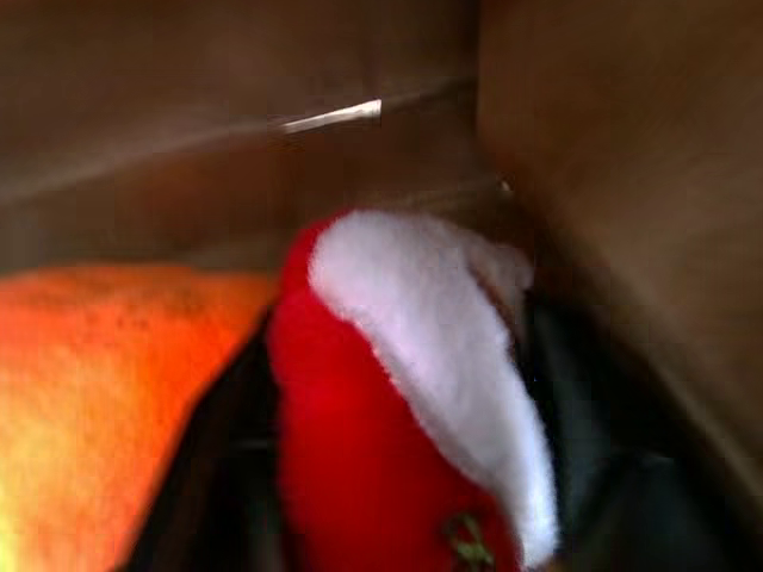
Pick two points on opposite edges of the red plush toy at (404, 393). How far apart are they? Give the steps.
Actual span ≈ 3.6 cm
Opposite edges: (280, 403), (523, 384)
Span in the image = √((523 - 280)² + (403 - 384)²) = 244 px
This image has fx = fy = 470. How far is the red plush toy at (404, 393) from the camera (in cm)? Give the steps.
Distance from the camera = focal length × actual span / span in the image = 470 × 3.6 / 244 = 6.9 cm
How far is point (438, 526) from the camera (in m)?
0.064
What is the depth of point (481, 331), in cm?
6.9
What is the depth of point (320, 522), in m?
0.064
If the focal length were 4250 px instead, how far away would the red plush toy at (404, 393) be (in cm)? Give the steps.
Distance from the camera = focal length × actual span / span in the image = 4250 × 3.6 / 244 = 62.7 cm
